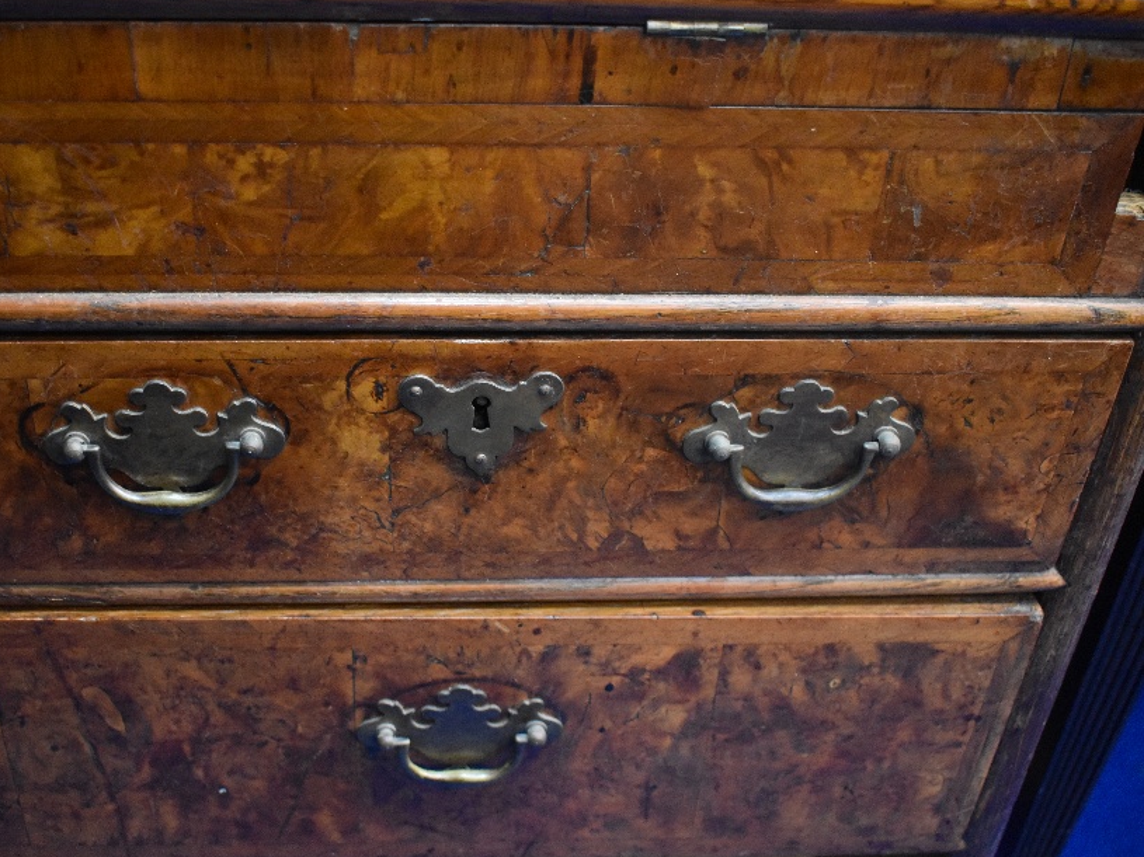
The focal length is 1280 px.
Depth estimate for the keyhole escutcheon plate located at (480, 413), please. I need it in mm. Roughly 460 mm.
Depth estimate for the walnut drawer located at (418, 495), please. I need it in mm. Roughly 473 mm.
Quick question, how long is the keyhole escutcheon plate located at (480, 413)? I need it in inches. Approximately 2.2 in.
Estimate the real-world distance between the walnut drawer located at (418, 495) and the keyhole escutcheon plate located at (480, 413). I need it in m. 0.040 m
